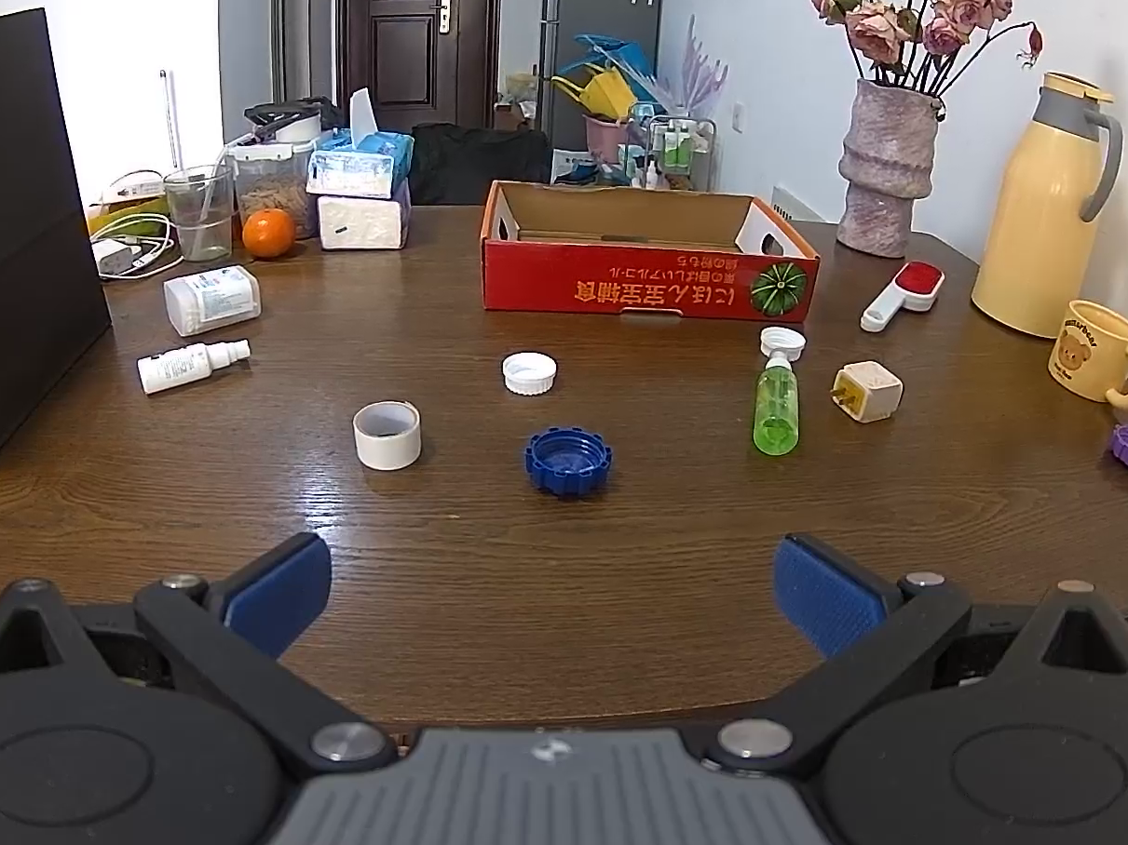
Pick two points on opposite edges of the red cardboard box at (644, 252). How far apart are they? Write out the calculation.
Real size ≈ 32.3 cm
Edge pixels: (482, 244), (819, 261)
Size in the image = √((819 - 482)² + (261 - 244)²) = 337 px
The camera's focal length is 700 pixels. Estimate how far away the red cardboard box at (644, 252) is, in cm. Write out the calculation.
Depth = focal length × real size / size in the image = 700 × 32.3 / 337 = 67.1 cm
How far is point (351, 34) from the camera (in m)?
4.419
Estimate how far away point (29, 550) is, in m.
0.334
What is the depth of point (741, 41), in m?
2.064
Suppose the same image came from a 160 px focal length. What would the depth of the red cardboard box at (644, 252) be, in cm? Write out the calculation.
Depth = focal length × real size / size in the image = 160 × 32.3 / 337 = 15.3 cm
